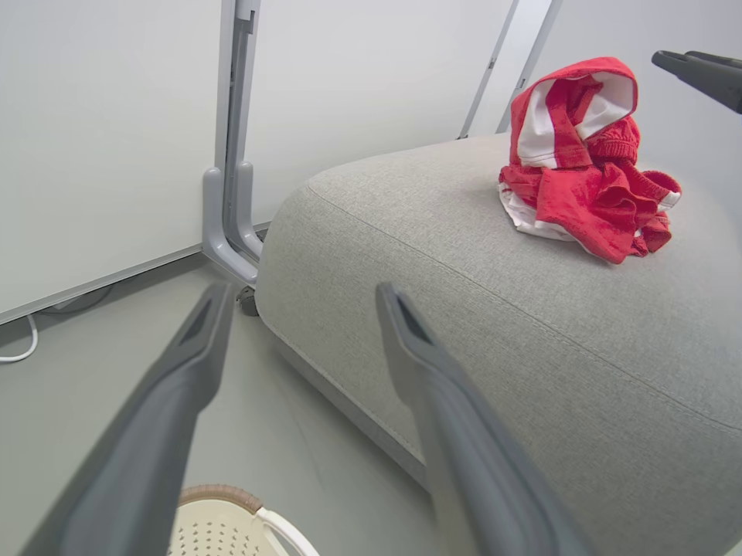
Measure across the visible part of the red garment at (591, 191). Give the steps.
Real span ~ 20.0 cm
Opposite edges: (544, 77), (621, 261)
Span in the image = sqrt((621 - 544)**2 + (261 - 77)**2) = 199 px
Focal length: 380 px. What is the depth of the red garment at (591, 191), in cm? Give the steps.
Distance = focal length * real span / span in the image = 380 * 20.0 / 199 = 38.2 cm
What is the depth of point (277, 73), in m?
0.717
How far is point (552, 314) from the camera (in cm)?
33.1
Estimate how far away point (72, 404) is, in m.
0.539
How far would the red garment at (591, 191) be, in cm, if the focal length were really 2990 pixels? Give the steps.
Distance = focal length * real span / span in the image = 2990 * 20.0 / 199 = 300.5 cm
